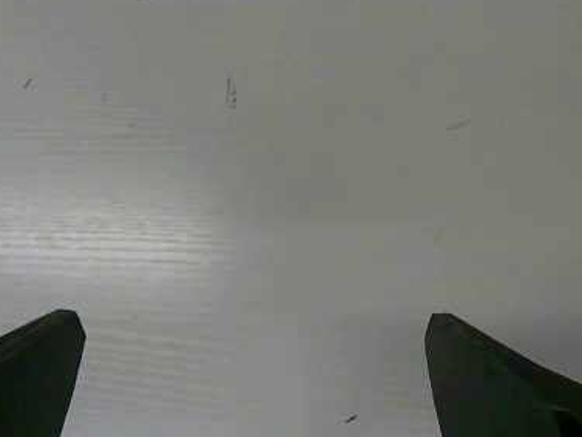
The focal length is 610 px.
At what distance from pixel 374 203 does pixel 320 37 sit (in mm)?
94

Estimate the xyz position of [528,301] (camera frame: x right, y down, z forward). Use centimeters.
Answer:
(12.1, 4.3, 30.9)

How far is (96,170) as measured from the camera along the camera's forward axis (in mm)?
336

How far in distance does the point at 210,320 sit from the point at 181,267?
0.107 feet

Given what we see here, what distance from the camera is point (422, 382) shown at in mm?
311

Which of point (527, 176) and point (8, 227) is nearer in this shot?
point (527, 176)

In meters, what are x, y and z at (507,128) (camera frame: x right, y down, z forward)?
(0.111, -0.046, 0.317)

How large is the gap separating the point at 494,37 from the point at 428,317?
149 millimetres

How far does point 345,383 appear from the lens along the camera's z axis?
314 mm

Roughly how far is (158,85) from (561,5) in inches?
8.53

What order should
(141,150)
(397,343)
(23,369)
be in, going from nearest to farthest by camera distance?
1. (23,369)
2. (397,343)
3. (141,150)

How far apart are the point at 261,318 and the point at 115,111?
5.53 inches

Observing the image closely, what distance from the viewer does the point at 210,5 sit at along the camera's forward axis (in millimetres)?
337

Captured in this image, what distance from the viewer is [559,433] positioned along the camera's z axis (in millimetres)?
78

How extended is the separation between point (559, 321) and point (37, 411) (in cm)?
26.5

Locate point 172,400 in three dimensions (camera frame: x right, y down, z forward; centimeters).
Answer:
(-6.4, 9.9, 32.2)

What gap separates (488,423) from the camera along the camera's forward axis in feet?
0.34

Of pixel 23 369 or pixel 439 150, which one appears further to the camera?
pixel 439 150

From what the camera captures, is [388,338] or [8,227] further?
[8,227]

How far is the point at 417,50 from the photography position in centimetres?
32.5

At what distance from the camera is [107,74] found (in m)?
0.34

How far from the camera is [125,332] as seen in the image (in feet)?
1.07

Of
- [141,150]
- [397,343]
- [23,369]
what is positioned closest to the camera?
[23,369]
